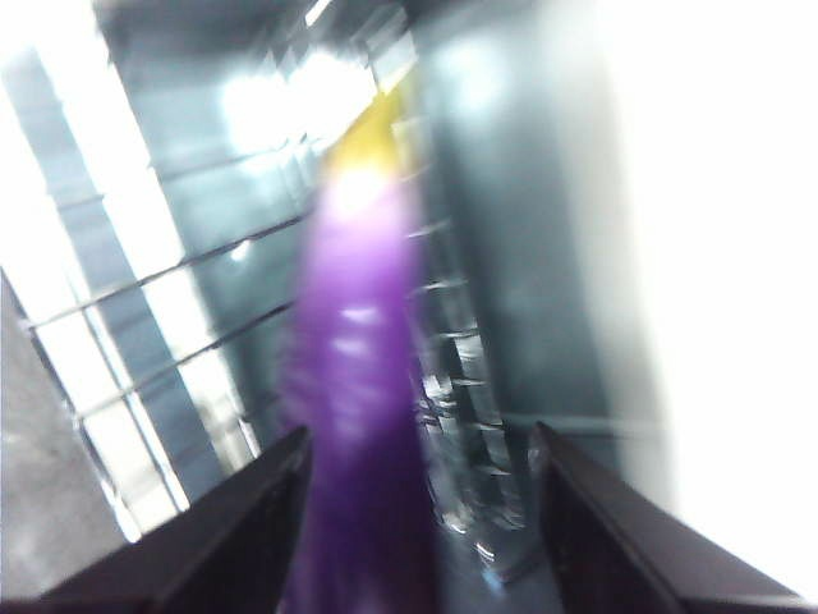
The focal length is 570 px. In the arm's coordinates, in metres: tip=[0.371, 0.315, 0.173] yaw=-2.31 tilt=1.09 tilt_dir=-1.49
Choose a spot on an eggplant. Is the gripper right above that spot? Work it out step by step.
Eggplant: at (359, 424)
Going straight down, the gripper lands at: (320, 450)
Gap right in the image ≈ 0.006 m
Gap up in the image ≈ 0.007 m
Image right, in the arm's axes = (cos(yaw), sin(yaw)) = (cos(-2.31), sin(-2.31)) = (-0.674, -0.739)
Image up, in the arm's axes = (-sin(yaw), cos(yaw)) = (0.739, -0.674)
Move = gap right · image right + gap up · image up = 0.006 · (-0.674, -0.739) + 0.007 · (0.739, -0.674) = (0.001, -0.009) m
Target = tip + move = (0.371, 0.315) + (0.001, -0.009) = (0.372, 0.306) m
Distance to move = √(0.001² + (-0.009)²) = 0.009 m
Lined up (within 0.02 m)? 0.009 < 0.02, so yes
